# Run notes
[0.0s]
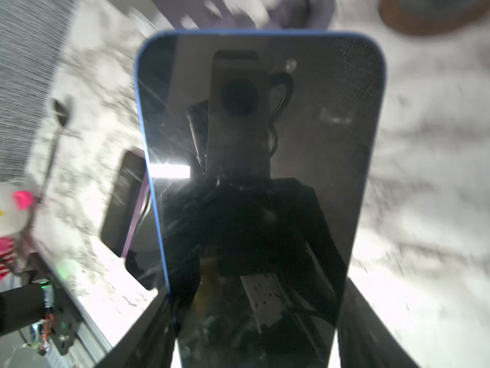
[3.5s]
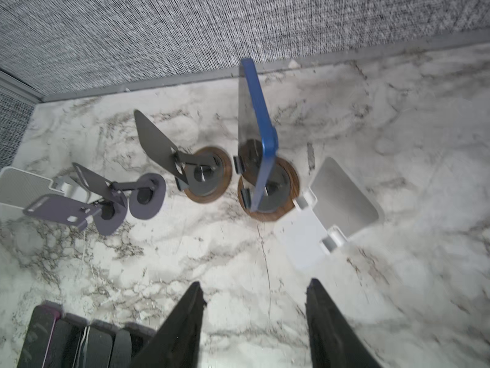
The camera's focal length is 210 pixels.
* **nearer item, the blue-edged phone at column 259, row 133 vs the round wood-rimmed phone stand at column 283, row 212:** the blue-edged phone
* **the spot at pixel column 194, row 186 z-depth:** 34.4 centimeters
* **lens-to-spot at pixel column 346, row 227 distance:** 19.2 centimeters
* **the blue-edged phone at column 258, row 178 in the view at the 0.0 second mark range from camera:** 6.5 centimeters
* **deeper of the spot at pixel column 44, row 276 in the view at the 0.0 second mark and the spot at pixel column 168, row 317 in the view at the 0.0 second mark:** the spot at pixel column 44, row 276 in the view at the 0.0 second mark
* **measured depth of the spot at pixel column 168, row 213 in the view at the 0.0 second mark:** 7.0 centimeters
